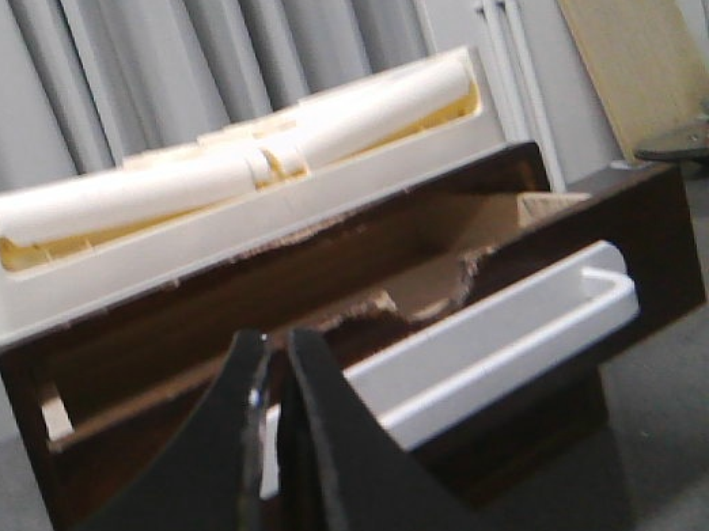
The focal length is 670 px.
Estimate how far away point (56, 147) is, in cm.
81.7
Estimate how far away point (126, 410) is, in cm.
23.6
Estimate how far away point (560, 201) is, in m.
0.405
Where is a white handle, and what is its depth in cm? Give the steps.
Pixel: (583, 308)
Endpoints: (476, 303), (520, 386)
Apparent size = sqrt((520 - 476)^2 + (386 - 303)^2) = 94 px
Actual size: about 3.9 cm
Distance from the camera = focal length * actual size / apparent size = 670 * 3.9 / 94 = 27.8 cm
